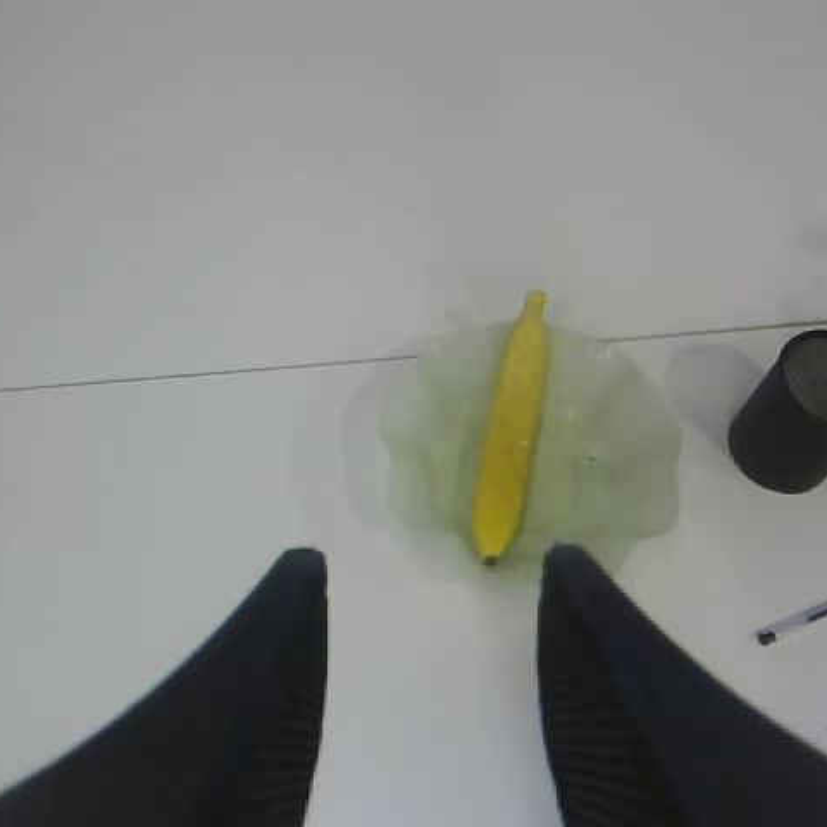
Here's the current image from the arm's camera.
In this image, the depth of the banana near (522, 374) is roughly 63.2 cm.
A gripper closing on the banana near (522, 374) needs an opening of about 3.7 cm.
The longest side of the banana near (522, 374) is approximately 19.7 cm.
